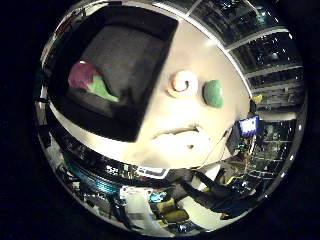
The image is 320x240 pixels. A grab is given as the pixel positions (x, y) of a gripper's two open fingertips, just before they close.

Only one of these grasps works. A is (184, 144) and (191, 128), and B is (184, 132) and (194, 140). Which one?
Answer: A

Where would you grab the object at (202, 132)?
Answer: [[185, 144], [191, 127]]

